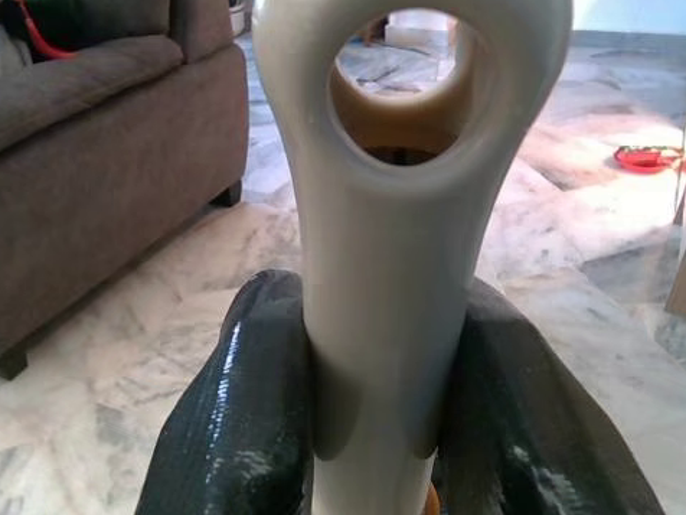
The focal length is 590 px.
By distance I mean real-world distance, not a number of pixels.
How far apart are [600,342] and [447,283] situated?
47.55 inches

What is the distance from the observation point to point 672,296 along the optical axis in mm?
1215

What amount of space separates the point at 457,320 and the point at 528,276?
4.375ft

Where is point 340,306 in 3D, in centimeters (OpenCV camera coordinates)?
(0.0, 0.6, 6.8)

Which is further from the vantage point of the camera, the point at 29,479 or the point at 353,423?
the point at 29,479

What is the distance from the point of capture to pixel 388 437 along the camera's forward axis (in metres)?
0.083

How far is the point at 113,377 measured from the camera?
1146 millimetres

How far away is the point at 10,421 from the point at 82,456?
0.184 meters

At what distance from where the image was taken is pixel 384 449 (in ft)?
0.278

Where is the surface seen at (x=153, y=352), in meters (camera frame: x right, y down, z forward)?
(-0.388, 0.195, 1.194)

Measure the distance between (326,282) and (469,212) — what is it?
0.019 meters

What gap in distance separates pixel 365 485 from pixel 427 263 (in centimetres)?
4.1

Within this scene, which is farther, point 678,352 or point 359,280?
point 678,352

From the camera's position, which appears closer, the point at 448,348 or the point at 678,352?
the point at 448,348

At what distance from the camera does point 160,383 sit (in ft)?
3.695

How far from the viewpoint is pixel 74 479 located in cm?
96.3

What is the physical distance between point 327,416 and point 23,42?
1.347 m

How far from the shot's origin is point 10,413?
1.083 meters

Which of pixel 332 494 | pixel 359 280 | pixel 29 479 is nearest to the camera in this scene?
pixel 359 280

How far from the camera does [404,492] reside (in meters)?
0.094

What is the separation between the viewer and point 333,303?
6.8 centimetres

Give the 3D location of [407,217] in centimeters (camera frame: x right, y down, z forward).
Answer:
(0.7, -0.4, 6.3)

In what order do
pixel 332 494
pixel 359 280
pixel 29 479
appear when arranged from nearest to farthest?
pixel 359 280 → pixel 332 494 → pixel 29 479
